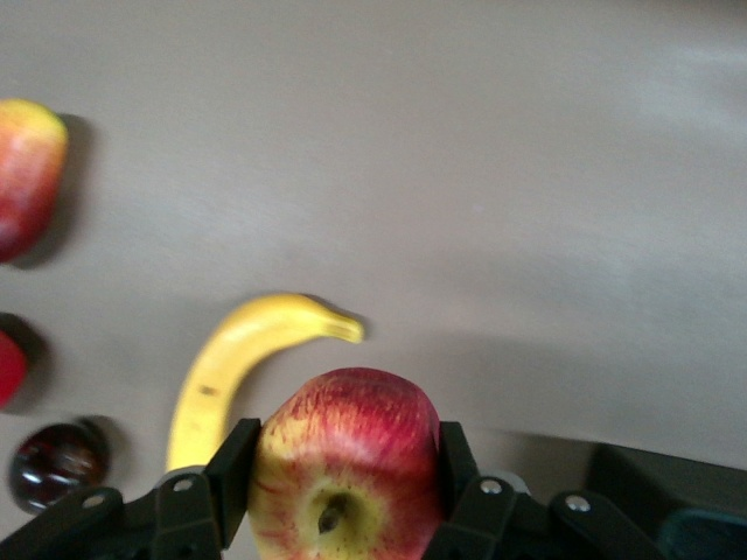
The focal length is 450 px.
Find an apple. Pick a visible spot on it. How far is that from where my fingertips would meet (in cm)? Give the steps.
Where the fingertips would meet: pixel (348, 455), depth ~ 16.4 cm
Apple: pixel (347, 462), depth ~ 12.8 cm
Ahead = object depth - fingertip depth = 12.8 - 16.4 = -3.6 cm
Right of the fingertips ~ 0.2 cm
Down from the fingertips ~ -1.2 cm
Total distance = sqrt(ahead**2 + right**2 + down**2) = sqrt((-3.6)**2 + 0.2**2 + (-1.2)**2) = 3.8 cm
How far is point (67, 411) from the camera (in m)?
0.347
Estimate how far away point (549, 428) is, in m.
0.339
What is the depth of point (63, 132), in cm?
30.7
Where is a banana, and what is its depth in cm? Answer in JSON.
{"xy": [232, 368], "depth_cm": 30.4}
